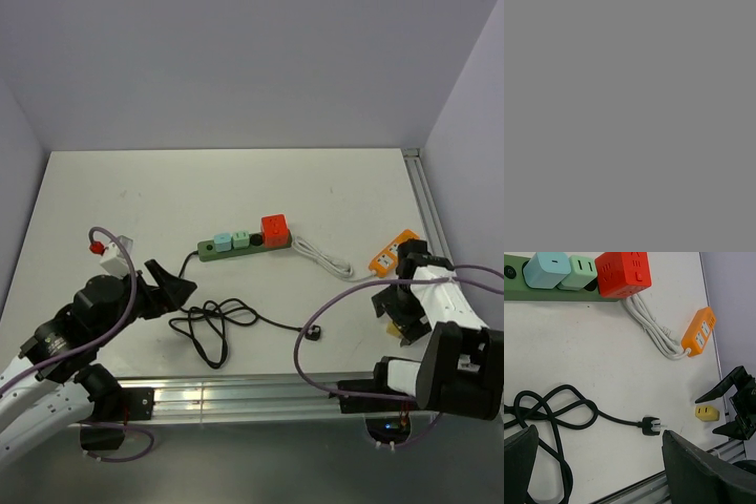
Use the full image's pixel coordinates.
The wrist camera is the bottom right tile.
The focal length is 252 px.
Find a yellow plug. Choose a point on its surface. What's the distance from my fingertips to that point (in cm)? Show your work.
Where the fingertips would meet: pixel (599, 434), depth ≈ 14.9 cm
Yellow plug: pixel (707, 413), depth ≈ 59.2 cm
Forward = object depth - fingertip depth = 59.2 - 14.9 = 44.3 cm
Right of the fingertips ≈ 23.7 cm
Down from the fingertips ≈ 0.3 cm
Total distance = sqrt(forward^2 + right^2 + down^2) = sqrt(44.3^2 + 23.7^2 + 0.3^2) = 50.2 cm
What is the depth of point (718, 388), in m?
0.52
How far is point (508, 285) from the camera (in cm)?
30.4
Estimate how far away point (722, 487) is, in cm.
7.3
